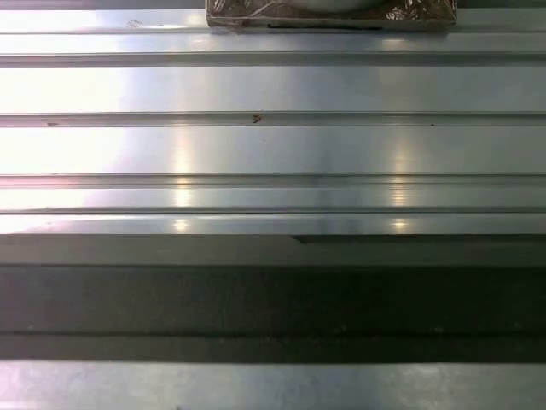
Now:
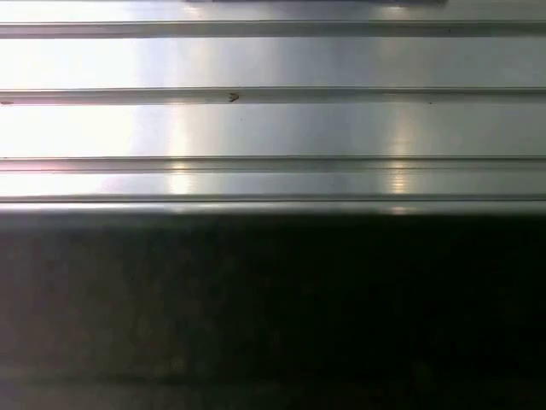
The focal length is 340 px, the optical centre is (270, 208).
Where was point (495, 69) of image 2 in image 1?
[491, 96]
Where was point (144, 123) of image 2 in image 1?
[163, 143]
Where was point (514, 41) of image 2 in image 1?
[509, 71]
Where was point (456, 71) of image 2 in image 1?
[456, 98]
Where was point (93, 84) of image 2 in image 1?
[115, 106]
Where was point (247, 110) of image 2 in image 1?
[260, 132]
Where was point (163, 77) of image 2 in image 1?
[181, 101]
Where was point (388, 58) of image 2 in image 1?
[392, 85]
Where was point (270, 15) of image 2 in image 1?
[282, 44]
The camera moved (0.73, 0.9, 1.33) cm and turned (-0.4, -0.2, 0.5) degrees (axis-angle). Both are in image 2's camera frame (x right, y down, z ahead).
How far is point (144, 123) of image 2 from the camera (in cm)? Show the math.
Match in image 1: (163, 143)
Lens distortion: small
Corrected for the turn = (163, 143) rotated by (0.4, 0.2, -0.5) degrees = (164, 142)
Shift in x = 164 - 144 = 20 px
Pixels from centre = 164 - 270 = -106 px
Depth = (focal length · move right - pixels from centre · move ahead) / shift = (340 · 0.73 - (-106) · 1.33) / 20 = (248.2 - (-140.98)) / 20 = 389.18 / 20 = 19.5 cm
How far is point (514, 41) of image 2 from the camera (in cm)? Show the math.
Match in image 1: (509, 71)
Lens distortion: small
Corrected for the turn = (509, 71) rotated by (0.4, 0.2, -0.5) degrees = (510, 66)
Shift in y = 66 - 41 = 25 px
Pixels from centre = 66 - 208 = -142 px
Depth = (focal length · move down - pixels from centre · move ahead) / shift = (340 · 0.9 - (-142) · 1.33) / 25 = (306 - (-188.86)) / 25 = 494.86 / 25 = 19.8 cm
